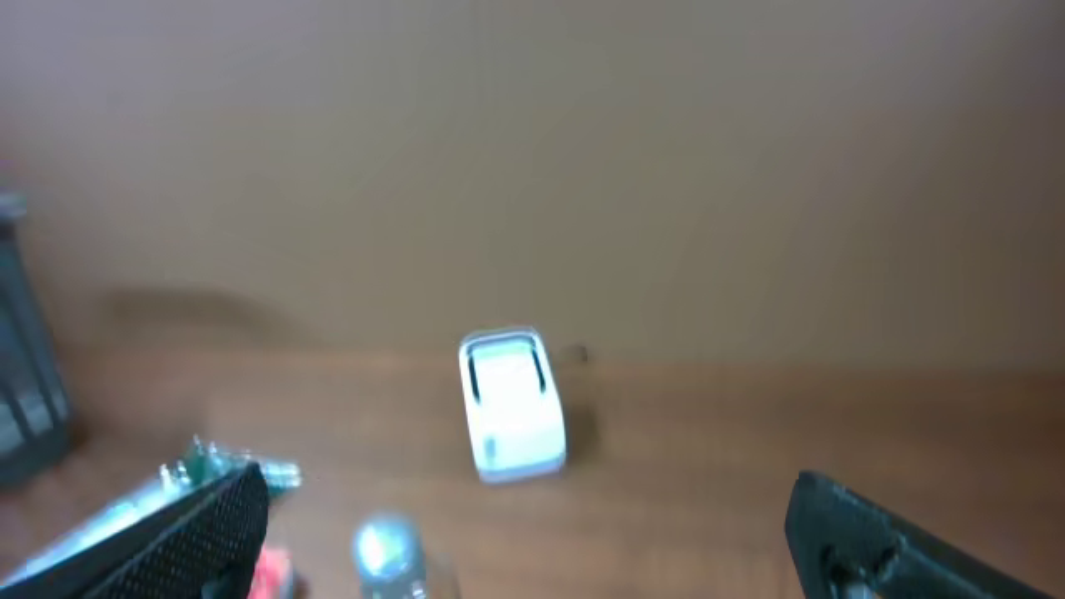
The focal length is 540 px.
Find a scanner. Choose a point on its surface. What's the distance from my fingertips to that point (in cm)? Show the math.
Where the fingertips would meet: pixel (525, 496), depth ≈ 9.5 cm
Scanner: pixel (511, 405), depth ≈ 51.5 cm
Forward = object depth − fingertip depth = 51.5 − 9.5 = 42.0 cm
Right of the fingertips ≈ -1.4 cm
Down from the fingertips ≈ 6.7 cm
Total distance = √(forward² + right² + down²) = √(42.0² + (-1.4)² + 6.7²) = 42.6 cm
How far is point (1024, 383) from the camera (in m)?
0.57
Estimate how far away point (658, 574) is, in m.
0.40
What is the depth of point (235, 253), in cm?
77.5
